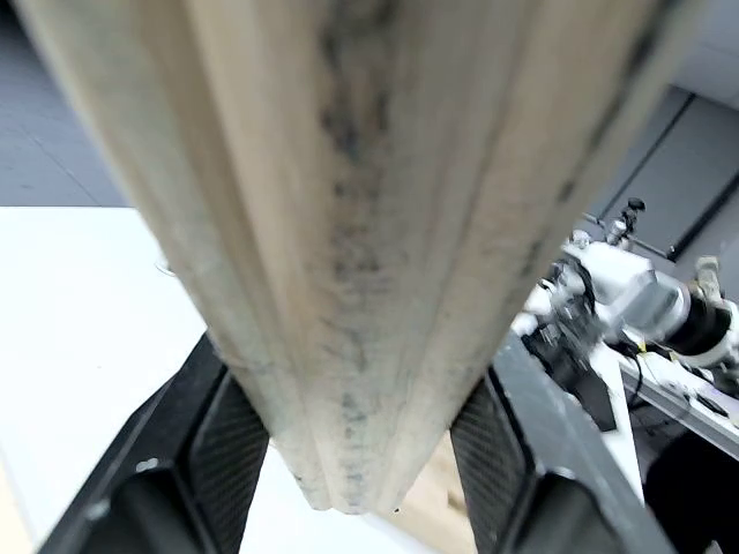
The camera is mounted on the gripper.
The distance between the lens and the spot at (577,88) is 3.4 cm.
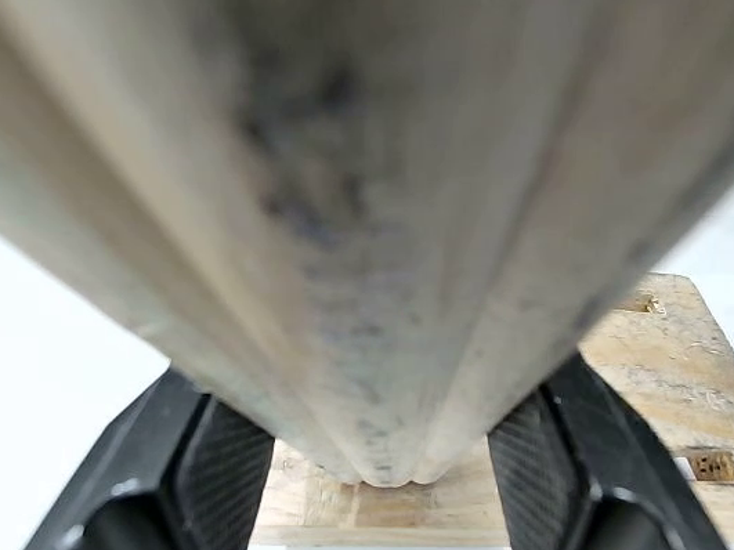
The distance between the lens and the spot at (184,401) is 6.4 cm.
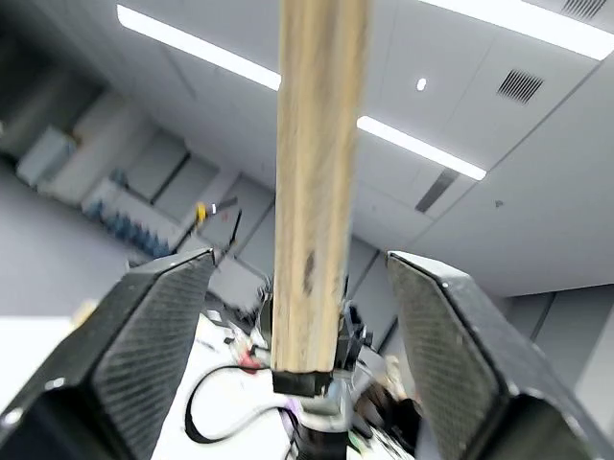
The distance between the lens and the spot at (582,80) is 149.6 cm.
